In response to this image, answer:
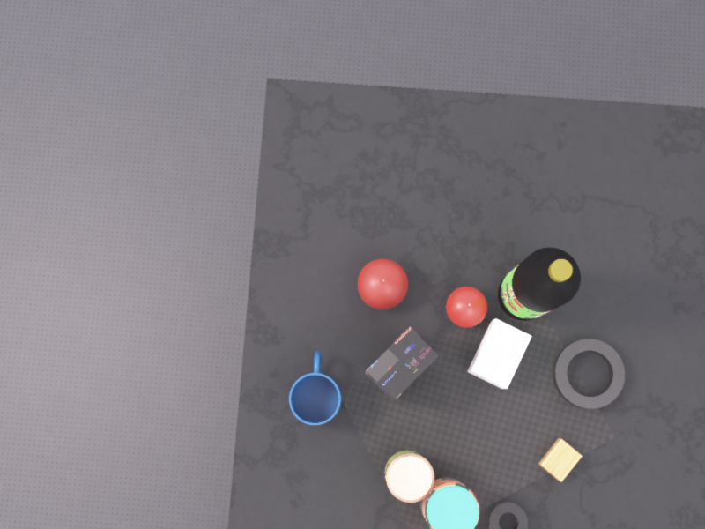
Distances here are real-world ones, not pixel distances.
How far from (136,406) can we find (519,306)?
1.07 m

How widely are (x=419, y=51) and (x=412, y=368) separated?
1.10 m

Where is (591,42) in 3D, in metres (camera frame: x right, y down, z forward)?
(0.577, -0.535, 2.319)

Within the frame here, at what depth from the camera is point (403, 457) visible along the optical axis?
148.3 centimetres

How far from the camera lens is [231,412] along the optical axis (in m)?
2.20

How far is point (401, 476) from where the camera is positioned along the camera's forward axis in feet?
4.85

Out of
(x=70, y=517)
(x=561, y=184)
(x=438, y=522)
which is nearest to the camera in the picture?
(x=438, y=522)

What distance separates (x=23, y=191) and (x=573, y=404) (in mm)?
1399

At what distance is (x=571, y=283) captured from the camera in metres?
1.36

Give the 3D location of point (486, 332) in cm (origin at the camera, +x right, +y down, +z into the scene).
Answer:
(22.4, 11.5, 161.3)

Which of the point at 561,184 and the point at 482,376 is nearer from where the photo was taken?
the point at 482,376

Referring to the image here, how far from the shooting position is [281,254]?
1.64 meters

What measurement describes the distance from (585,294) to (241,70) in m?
1.09

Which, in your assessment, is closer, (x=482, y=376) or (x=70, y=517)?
(x=482, y=376)

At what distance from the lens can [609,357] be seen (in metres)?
1.59

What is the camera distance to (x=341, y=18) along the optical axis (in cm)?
233.4

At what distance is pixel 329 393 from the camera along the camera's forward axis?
63.07 inches
